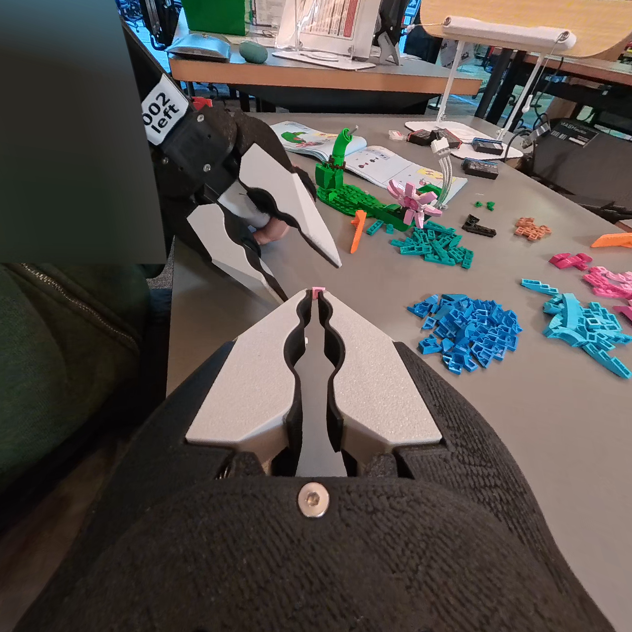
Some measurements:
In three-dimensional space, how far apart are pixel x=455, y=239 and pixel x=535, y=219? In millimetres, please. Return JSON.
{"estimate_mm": 165}
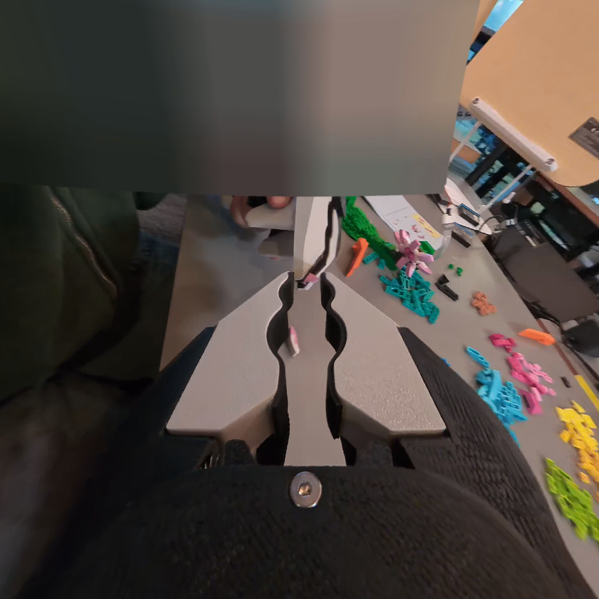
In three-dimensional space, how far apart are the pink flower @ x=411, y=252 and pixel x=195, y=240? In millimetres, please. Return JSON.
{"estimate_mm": 232}
